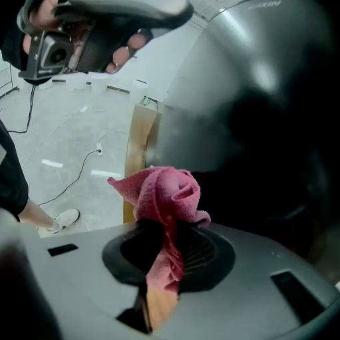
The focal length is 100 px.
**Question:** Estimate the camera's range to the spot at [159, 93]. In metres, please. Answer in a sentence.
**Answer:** From the lens, the spot at [159, 93] is about 2.598 m away.

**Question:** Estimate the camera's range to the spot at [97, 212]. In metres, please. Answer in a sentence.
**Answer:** From the lens, the spot at [97, 212] is about 0.739 m away.

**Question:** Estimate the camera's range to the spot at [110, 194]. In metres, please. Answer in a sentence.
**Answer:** From the lens, the spot at [110, 194] is about 0.880 m away.

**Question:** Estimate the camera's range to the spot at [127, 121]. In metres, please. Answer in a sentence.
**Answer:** From the lens, the spot at [127, 121] is about 1.652 m away.

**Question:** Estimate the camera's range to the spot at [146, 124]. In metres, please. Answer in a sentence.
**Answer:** From the lens, the spot at [146, 124] is about 0.479 m away.

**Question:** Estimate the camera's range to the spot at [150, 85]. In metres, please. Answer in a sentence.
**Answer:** From the lens, the spot at [150, 85] is about 2.364 m away.

